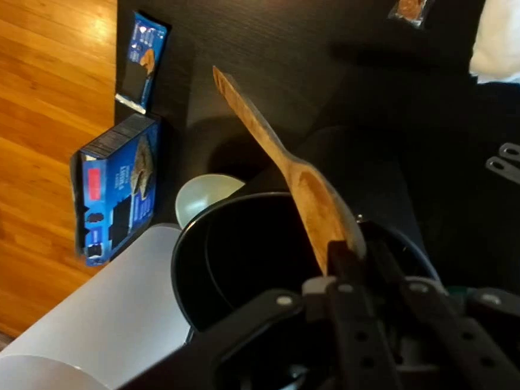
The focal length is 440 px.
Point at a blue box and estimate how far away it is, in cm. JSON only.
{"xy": [119, 156], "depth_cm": 59.4}
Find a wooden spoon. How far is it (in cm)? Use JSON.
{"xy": [327, 217], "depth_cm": 17.5}
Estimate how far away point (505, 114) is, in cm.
53.4
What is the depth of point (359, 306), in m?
0.116
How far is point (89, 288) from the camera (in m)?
0.666
